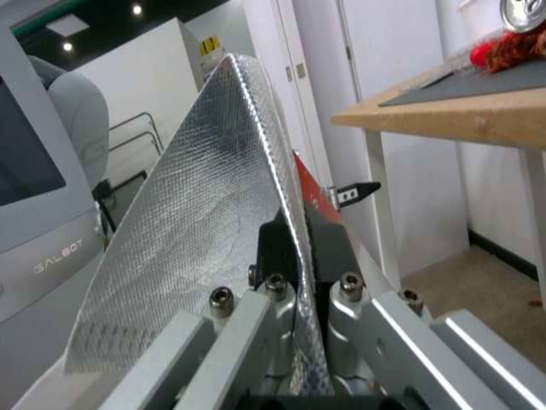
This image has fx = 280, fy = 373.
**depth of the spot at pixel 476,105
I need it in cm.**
24.7 cm

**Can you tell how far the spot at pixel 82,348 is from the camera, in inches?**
6.3 in

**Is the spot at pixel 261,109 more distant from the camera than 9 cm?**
yes

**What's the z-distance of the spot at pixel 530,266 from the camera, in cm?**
107.3 cm

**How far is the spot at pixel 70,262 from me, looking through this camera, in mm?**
242 mm

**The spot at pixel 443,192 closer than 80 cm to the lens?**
no

